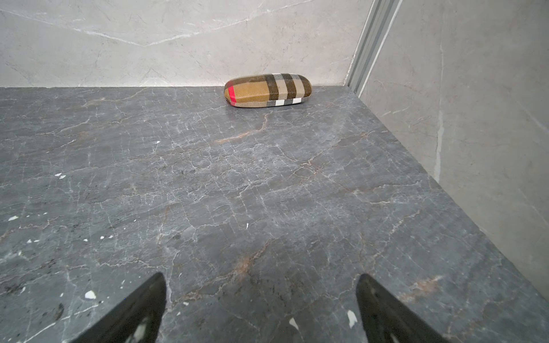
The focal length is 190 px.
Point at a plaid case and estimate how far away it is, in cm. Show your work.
Location: (269, 89)
Edges: (224, 94), (311, 86)
Size in pixels = √((311 − 224)² + (94 − 86)²) = 87 px
True size ≈ 15.9 cm
Depth = focal length × true size ÷ size in pixels = 190 × 15.9 ÷ 87 = 34.7 cm
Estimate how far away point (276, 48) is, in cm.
40.0
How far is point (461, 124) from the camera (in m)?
0.275
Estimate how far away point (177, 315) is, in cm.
14.9
